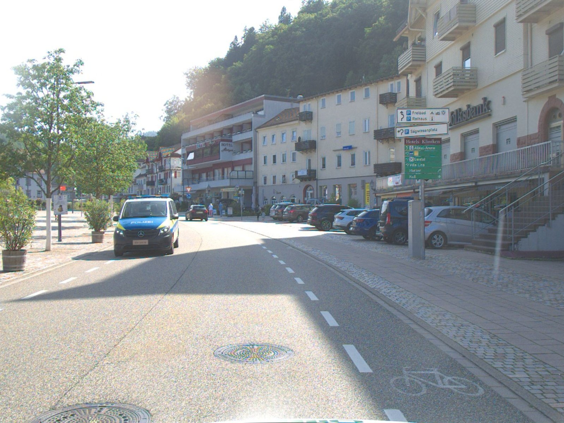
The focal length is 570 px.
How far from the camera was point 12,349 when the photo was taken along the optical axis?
20.7 ft

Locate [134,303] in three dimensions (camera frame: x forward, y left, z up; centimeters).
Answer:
(922, 237, -141)

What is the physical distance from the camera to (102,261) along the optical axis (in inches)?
685

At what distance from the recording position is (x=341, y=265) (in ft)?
50.8

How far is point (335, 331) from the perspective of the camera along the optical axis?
7236 millimetres

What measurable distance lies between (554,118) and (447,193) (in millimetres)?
6415

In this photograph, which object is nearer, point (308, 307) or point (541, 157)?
point (308, 307)

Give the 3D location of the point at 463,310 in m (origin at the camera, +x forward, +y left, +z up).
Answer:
(8.71, -2.78, -1.45)

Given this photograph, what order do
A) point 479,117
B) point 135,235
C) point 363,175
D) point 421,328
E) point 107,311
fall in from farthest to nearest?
point 363,175, point 479,117, point 135,235, point 107,311, point 421,328

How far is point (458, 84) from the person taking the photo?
30647 mm

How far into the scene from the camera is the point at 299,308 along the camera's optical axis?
8.81 m

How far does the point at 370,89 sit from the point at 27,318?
61.5 meters

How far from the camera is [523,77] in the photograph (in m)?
25.3

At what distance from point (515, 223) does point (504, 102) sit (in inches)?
449

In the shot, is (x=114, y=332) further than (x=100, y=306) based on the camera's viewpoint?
No

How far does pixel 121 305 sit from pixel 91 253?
12.9 meters

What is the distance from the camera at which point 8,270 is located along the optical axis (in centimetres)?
1449

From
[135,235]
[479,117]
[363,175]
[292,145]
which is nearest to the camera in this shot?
[135,235]

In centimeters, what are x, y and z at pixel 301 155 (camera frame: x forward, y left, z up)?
(7716, -267, 723)

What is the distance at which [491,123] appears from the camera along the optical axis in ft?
97.0

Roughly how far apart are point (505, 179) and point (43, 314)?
19.5 meters

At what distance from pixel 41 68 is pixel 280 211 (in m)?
32.8

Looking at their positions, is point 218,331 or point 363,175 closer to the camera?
point 218,331
